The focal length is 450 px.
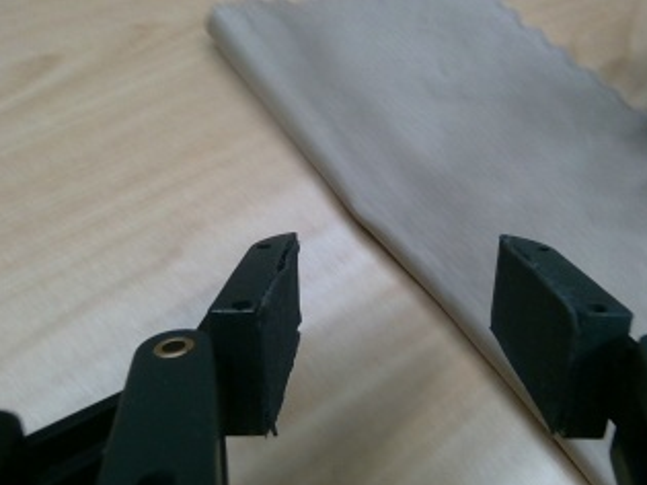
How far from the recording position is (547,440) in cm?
11.0

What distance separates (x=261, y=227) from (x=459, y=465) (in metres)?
0.084

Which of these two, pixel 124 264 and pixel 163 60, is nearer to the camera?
pixel 124 264

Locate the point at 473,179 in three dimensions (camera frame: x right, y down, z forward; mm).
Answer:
(51, -21, 149)

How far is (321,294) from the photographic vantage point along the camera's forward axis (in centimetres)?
12.7

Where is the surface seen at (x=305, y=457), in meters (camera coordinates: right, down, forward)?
(-0.004, 0.051, 0.107)

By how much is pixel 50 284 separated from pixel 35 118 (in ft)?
0.206

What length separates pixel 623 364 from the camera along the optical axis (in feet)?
0.209

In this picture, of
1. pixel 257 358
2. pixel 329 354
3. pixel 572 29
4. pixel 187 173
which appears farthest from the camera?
pixel 572 29

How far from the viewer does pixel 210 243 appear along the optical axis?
0.133 metres

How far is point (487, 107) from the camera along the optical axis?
0.546ft

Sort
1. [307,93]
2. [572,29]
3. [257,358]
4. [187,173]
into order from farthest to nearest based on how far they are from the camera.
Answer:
[572,29]
[307,93]
[187,173]
[257,358]

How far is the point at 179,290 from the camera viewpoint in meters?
0.126

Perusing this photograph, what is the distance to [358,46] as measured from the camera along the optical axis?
179mm

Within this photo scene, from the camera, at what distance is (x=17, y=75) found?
162mm

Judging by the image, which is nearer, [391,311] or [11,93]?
[391,311]

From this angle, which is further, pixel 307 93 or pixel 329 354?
pixel 307 93

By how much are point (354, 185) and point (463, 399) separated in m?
0.072

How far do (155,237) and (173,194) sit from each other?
1.6 cm

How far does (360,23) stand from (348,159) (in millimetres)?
74

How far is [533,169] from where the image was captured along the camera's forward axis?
0.152m

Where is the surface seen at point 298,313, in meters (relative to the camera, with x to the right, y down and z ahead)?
(-0.005, 0.015, 0.094)
